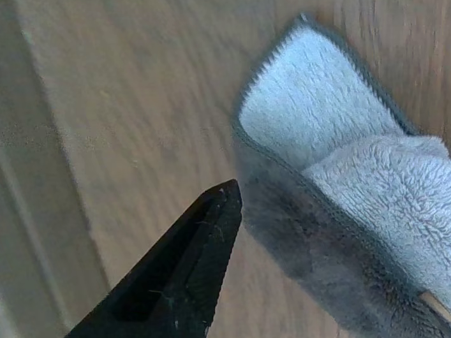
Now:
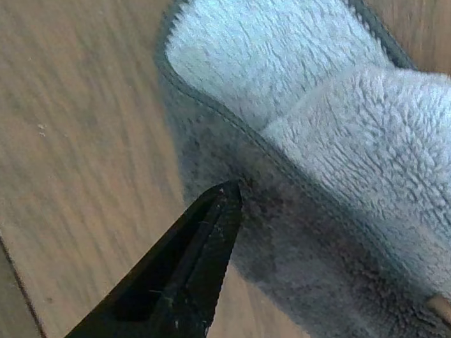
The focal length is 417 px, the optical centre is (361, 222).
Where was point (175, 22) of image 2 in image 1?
[245, 96]
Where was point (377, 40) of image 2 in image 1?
[387, 109]
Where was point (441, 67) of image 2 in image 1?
[432, 128]
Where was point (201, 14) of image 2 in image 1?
[262, 89]
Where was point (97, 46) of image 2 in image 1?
[182, 106]
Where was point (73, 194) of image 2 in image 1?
[153, 210]
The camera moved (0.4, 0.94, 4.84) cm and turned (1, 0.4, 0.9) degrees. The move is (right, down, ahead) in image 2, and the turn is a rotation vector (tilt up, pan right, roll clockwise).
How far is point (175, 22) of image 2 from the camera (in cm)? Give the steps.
Match in image 1: (245, 96)
Lens distortion: small
With the camera's turn undone = (245, 96) rotated by (-1, -0.4, -0.9) degrees = (241, 106)
Disparity in y = 106 − 22 = 84 px
Pixels from centre = 106 − 222 = -116 px
Depth = (focal length × move down − pixels from centre × move ahead) / disparity = (417 × 0.94 − (-116) × 4.84) / 84 = (391.98 − (-561.44)) / 84 = 953.42 / 84 = 11.4 cm
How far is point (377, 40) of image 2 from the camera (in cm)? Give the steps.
Match in image 1: (387, 109)
Lens distortion: small
With the camera's turn undone = (387, 109) rotated by (-1, -0.4, -0.9) degrees = (382, 116)
Disparity in y = 116 − 40 = 76 px
Pixels from centre = 116 − 222 = -106 px
Depth = (focal length × move down − pixels from centre × move ahead) / disparity = (417 × 0.94 − (-106) × 4.84) / 76 = (391.98 − (-513.04)) / 76 = 905.02 / 76 = 11.9 cm
